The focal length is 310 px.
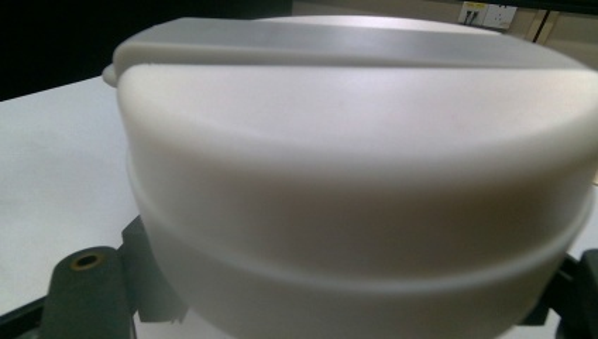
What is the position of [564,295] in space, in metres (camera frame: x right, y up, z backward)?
(0.063, -0.030, -0.072)

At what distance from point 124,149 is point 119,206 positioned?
78mm

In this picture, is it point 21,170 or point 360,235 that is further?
point 21,170

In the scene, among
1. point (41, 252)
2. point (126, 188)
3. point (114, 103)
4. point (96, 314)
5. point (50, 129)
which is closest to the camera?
point (96, 314)

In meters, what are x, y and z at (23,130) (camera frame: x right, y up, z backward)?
(-0.268, 0.037, -0.297)

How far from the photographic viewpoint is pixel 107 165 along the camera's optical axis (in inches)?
9.96

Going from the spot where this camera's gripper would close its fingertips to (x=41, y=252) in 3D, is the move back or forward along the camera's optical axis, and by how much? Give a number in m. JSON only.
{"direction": "forward", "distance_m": 0.071}

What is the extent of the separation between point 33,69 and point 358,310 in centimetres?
76.1

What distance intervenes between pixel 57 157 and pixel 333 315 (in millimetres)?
297

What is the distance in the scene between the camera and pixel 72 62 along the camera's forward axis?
0.620 m

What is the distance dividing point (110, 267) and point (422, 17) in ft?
4.592

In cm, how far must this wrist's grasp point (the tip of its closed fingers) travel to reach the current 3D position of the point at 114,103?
33.1

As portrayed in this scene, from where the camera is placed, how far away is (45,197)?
0.222m

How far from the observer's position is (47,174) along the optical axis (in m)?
0.244

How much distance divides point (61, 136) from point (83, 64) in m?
0.456

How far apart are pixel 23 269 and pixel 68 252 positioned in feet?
0.071

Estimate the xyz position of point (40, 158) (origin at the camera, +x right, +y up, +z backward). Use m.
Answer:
(-0.220, 0.009, -0.259)

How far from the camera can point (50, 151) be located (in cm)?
26.9

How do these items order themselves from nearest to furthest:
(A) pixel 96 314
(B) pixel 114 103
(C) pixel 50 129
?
(A) pixel 96 314
(C) pixel 50 129
(B) pixel 114 103

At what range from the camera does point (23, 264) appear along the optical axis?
176mm

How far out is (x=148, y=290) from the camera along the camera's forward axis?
72mm

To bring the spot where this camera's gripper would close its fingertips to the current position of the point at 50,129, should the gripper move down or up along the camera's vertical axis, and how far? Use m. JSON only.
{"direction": "up", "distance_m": 0.046}

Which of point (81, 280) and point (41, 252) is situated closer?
point (81, 280)

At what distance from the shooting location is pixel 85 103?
13.63 inches

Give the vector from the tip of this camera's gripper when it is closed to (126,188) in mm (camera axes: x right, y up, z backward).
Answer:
(-139, -8, -119)

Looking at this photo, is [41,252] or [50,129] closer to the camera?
[41,252]

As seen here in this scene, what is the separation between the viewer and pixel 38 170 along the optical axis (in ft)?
0.809
